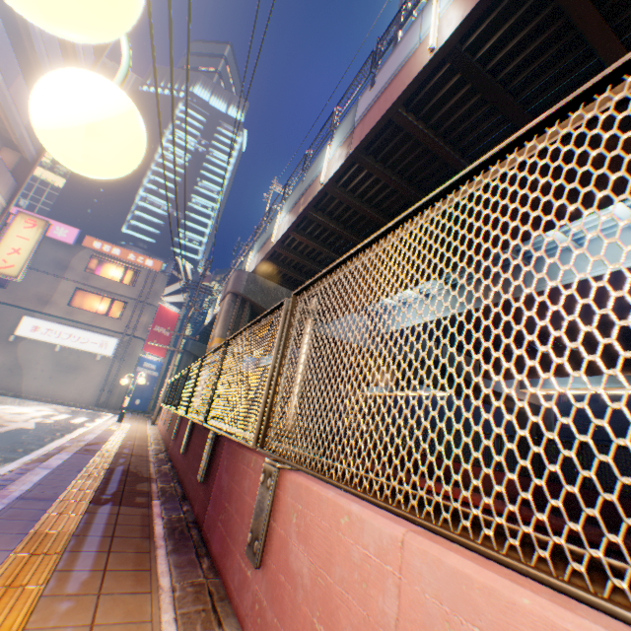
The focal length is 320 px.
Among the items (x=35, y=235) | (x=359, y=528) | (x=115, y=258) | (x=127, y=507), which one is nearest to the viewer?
(x=359, y=528)

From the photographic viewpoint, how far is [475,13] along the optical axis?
612cm

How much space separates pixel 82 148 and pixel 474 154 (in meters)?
10.7

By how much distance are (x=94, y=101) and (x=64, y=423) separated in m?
15.5

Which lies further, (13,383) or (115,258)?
(115,258)

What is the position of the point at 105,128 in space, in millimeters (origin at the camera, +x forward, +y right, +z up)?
(856, -568, 507)

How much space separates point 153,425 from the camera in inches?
632

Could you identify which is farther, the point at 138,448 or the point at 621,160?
the point at 138,448

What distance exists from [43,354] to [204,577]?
27.8 metres

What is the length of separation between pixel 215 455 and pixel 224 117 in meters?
79.1

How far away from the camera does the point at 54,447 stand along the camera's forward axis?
7.63m

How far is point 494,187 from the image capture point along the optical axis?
8750mm

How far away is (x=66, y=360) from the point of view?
23438 mm

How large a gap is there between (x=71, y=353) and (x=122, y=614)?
90.6 feet

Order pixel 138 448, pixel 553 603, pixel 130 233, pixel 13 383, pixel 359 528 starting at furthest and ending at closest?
pixel 130 233 > pixel 13 383 > pixel 138 448 > pixel 359 528 > pixel 553 603

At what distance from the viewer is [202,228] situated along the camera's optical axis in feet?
195

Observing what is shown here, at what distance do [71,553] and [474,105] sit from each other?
10.9 meters

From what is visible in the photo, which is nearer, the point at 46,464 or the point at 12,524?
the point at 12,524

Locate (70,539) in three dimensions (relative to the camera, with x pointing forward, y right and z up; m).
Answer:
(2.81, -2.19, -2.00)

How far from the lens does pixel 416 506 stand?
37.5 inches

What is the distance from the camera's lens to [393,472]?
1503cm

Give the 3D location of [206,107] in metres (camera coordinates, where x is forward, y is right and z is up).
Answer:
(65.75, -22.70, 43.25)

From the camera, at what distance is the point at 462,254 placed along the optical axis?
1098 centimetres
